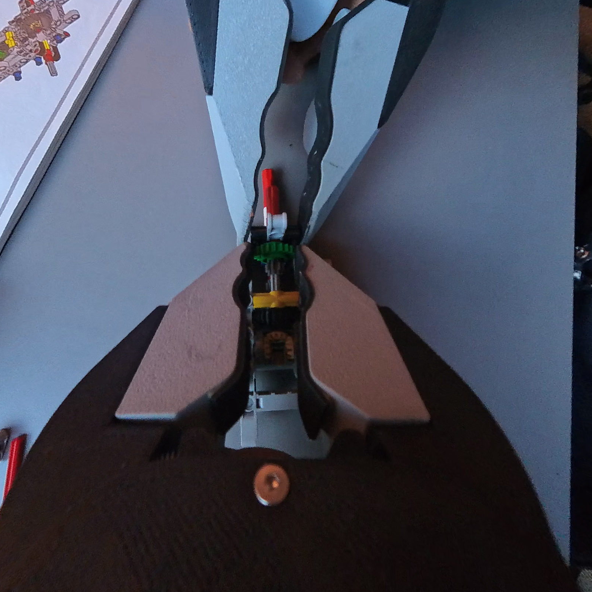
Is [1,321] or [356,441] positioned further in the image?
[1,321]

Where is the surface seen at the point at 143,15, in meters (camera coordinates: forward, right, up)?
(0.184, -0.104, 0.191)

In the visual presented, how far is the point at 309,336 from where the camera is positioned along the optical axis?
0.279 ft

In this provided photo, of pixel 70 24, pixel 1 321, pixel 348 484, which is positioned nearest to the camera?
pixel 348 484

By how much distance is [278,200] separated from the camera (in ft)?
0.586

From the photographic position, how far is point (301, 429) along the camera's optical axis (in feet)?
0.539

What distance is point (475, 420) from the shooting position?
0.068m

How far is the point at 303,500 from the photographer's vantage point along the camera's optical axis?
1.99 inches

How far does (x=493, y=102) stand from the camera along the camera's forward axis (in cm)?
20.6

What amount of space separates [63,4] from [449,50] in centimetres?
26.4

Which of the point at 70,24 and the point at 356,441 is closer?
the point at 356,441

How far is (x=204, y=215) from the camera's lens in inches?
6.76

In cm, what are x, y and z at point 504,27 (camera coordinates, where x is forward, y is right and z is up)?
(21.6, 15.0, 19.5)

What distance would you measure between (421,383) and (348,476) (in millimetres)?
31

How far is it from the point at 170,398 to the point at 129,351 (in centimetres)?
2.1

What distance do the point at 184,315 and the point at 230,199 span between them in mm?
68

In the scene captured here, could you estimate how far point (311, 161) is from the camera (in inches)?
5.63

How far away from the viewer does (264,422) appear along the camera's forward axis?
0.162m

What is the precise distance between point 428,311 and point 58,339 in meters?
0.207

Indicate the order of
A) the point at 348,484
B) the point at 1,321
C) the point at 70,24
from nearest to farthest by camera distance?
the point at 348,484 → the point at 1,321 → the point at 70,24

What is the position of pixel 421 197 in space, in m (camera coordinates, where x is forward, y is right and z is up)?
(0.191, 0.078, 0.063)
